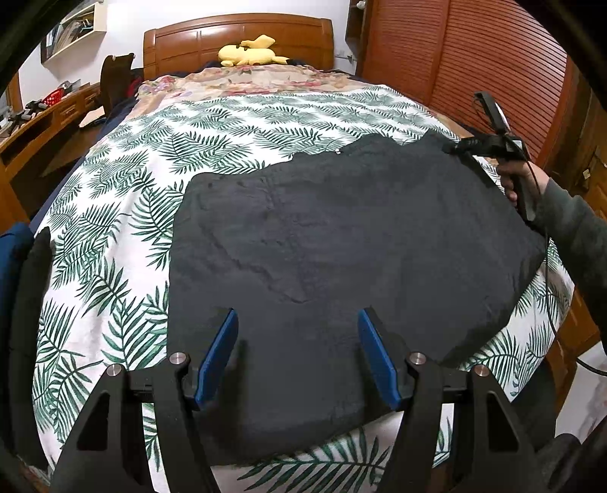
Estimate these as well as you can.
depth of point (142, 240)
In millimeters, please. Roughly 247 mm.
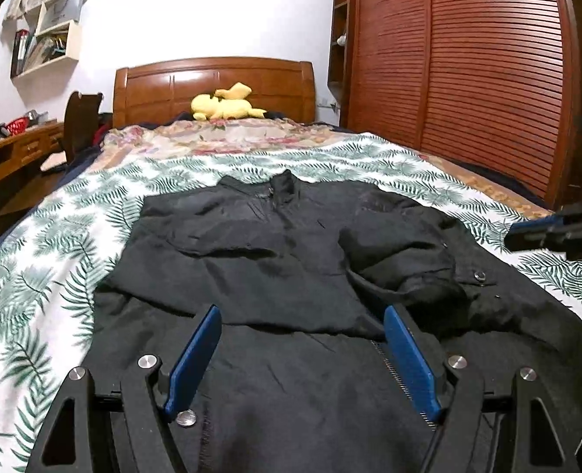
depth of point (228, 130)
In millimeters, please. Roughly 1321 mm.
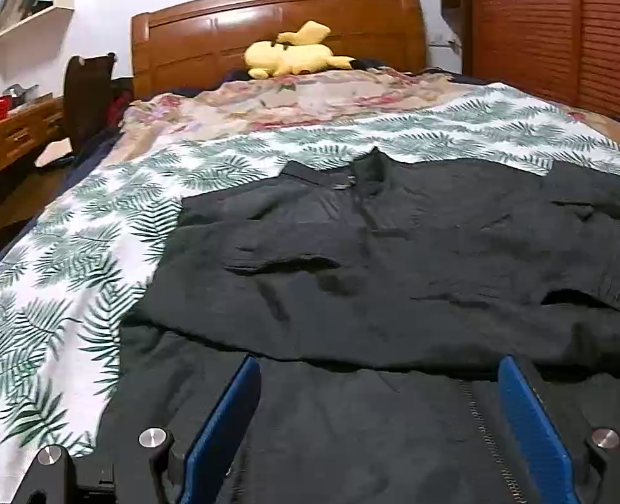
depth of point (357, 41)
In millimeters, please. Roughly 1664 mm.
